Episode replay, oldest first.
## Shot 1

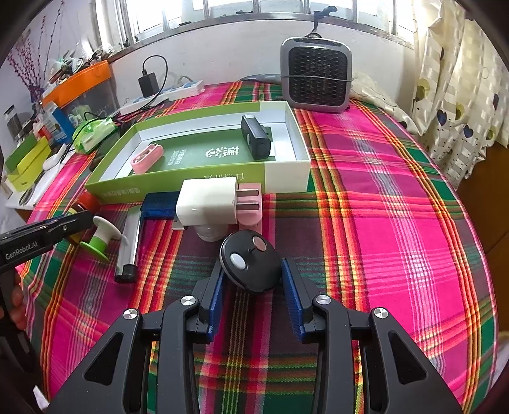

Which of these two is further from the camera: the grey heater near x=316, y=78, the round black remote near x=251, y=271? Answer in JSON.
{"result": "grey heater"}
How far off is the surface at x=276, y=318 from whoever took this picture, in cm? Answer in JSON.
{"result_cm": 10.8}
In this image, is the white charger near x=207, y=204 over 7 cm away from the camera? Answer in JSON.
{"result": true}
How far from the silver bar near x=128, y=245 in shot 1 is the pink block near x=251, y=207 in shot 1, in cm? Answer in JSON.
{"result_cm": 10.7}
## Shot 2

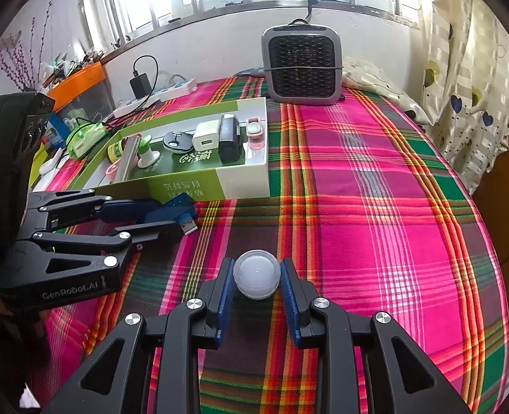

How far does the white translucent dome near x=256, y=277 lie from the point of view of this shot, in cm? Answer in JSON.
{"result_cm": 10.9}
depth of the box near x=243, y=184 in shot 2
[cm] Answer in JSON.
{"result_cm": 16.0}
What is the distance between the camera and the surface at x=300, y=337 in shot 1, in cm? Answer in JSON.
{"result_cm": 6.5}
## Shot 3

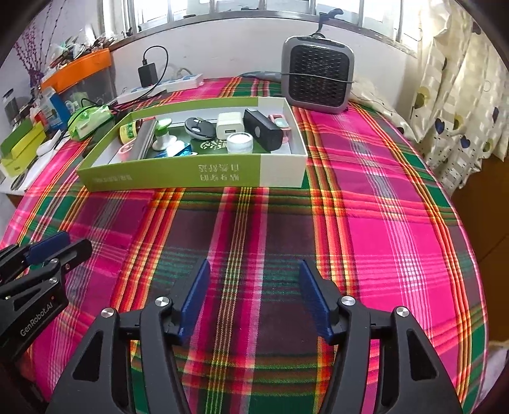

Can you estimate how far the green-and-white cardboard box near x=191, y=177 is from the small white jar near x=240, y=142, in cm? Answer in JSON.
{"result_cm": 6.1}
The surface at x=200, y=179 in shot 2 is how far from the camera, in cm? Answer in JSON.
{"result_cm": 15.6}
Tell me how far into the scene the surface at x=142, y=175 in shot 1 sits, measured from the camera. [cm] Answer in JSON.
{"result_cm": 15.1}
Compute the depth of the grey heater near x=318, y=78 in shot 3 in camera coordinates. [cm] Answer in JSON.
{"result_cm": 23.5}
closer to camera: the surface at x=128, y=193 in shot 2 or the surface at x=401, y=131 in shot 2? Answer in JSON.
{"result": "surface at x=128, y=193 in shot 2"}
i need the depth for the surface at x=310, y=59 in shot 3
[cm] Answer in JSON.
{"result_cm": 21.6}
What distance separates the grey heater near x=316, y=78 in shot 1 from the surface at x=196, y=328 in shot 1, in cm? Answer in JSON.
{"result_cm": 32.7}
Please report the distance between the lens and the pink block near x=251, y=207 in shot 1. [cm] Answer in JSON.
{"result_cm": 13.0}
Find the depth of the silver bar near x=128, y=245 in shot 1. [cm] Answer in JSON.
{"result_cm": 13.8}
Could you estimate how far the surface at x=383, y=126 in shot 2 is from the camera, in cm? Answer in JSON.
{"result_cm": 22.8}
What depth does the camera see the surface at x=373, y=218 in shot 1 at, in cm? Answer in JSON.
{"result_cm": 14.7}
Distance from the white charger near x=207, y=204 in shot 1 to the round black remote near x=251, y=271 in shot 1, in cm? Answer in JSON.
{"result_cm": 4.9}
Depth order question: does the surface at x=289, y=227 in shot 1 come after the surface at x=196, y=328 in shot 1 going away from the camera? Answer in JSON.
{"result": true}
